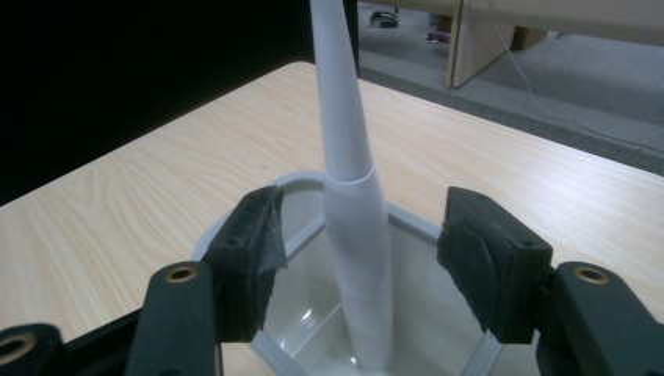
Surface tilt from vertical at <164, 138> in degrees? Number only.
90
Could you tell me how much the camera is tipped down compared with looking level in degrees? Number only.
43
